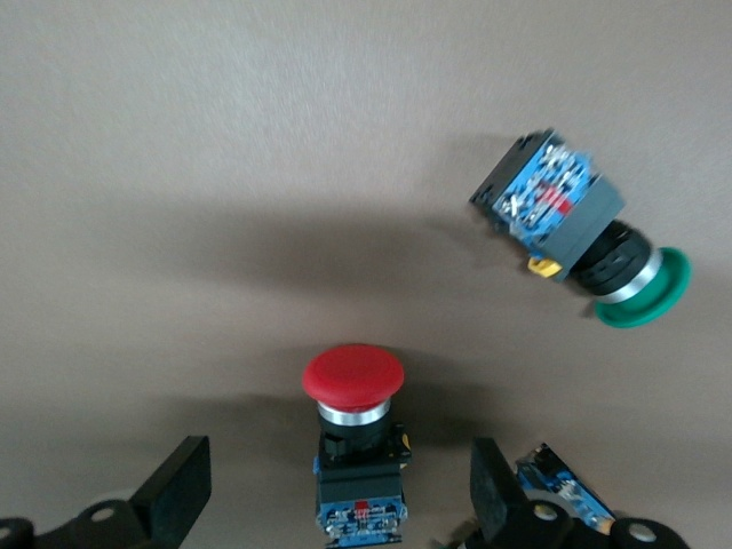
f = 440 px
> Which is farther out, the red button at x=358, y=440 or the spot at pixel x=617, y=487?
The spot at pixel x=617, y=487
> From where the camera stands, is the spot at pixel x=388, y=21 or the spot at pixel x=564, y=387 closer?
The spot at pixel x=388, y=21
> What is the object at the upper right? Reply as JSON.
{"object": "green push button"}
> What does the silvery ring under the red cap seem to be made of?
Shiny metal
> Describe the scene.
A red push button and a green push button, both with dark and blue bodies, lie on a plain greyish-beige surface. Two black gripper fingers reach in from the bottom, and the right one partly hides another blue and black object. Soft shadows fall across the surface.
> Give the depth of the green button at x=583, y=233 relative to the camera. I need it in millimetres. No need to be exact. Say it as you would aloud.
One hundred fifty-eight millimetres
